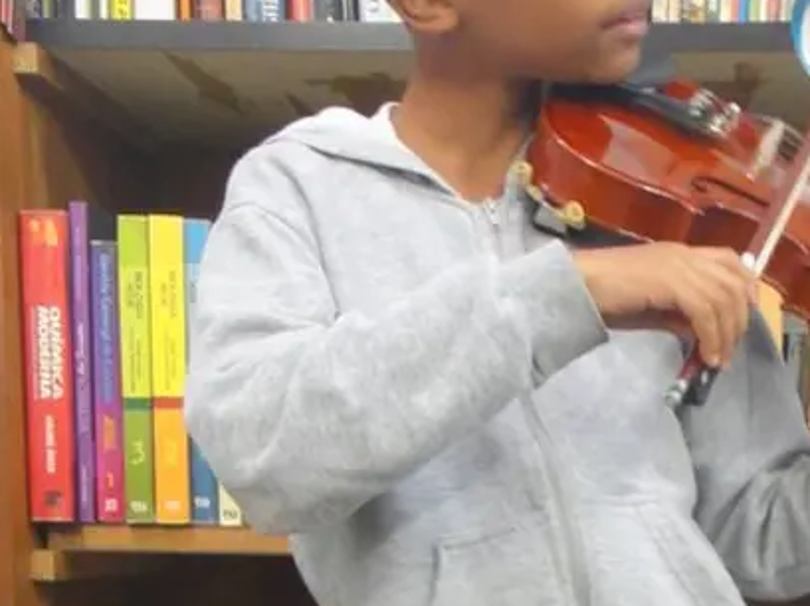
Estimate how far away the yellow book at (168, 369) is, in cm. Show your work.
Edge pixels: (166, 215), (174, 524)
Real span ≈ 23.8 cm
Span in the image = √((174 - 166)² + (524 - 215)²) = 309 px
Focal length ≈ 1430 px
Depth = focal length · real span / span in the image = 1430 · 23.8 / 309 = 110.1 cm
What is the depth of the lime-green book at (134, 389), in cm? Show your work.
Edge pixels: (131, 215), (140, 524)
Real span ≈ 23.8 cm
Span in the image = √((140 - 131)² + (524 - 215)²) = 309 px
Depth = focal length · real span / span in the image = 1430 · 23.8 / 309 = 110.1 cm
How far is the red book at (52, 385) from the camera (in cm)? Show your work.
Edge pixels: (42, 209), (54, 524)
Real span ≈ 23.9 cm
Span in the image = √((54 - 42)² + (524 - 209)²) = 315 px
Depth = focal length · real span / span in the image = 1430 · 23.9 / 315 = 108.5 cm
